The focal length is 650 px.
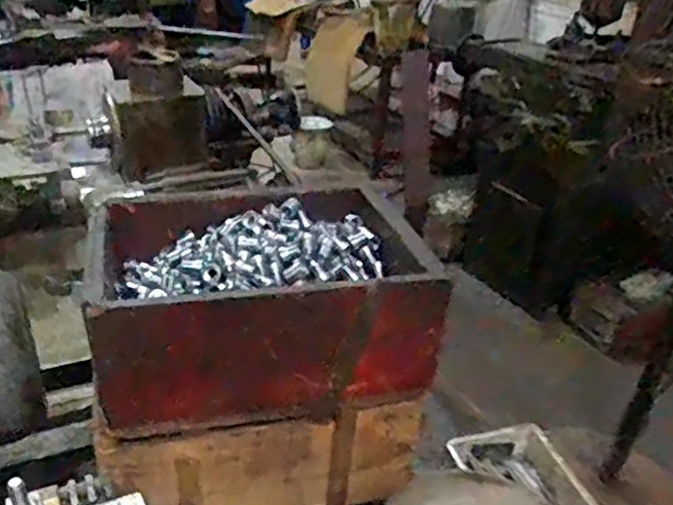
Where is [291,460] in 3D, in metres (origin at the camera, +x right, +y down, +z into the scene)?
(-0.049, 0.227, 0.698)

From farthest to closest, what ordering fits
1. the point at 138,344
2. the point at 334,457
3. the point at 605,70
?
the point at 605,70 → the point at 334,457 → the point at 138,344

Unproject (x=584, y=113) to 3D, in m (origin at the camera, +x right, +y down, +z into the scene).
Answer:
(0.801, -0.447, 2.291)

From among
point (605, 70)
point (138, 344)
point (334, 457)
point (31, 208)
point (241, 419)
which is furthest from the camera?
point (605, 70)

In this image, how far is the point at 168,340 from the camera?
59.5 centimetres

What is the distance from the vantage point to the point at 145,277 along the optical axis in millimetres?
705

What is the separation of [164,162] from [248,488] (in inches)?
29.98

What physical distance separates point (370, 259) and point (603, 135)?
1755 millimetres

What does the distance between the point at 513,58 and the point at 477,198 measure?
1.814 ft

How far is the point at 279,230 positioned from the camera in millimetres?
782

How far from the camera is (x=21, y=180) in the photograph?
3.605 feet

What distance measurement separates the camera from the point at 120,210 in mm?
734

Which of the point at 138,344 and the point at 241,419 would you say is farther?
the point at 241,419

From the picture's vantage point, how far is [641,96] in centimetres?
198.1

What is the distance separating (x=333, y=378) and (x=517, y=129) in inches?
76.32

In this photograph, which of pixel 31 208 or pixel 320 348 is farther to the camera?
pixel 31 208

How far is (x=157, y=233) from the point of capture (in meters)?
0.770

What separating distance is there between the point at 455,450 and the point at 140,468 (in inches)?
15.86

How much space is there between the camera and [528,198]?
2.618 metres

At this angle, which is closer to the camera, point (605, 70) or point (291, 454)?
point (291, 454)

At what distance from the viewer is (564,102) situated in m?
2.481

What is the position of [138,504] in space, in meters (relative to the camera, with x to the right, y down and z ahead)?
(-0.167, 0.213, 0.524)

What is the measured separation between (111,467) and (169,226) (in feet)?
0.947
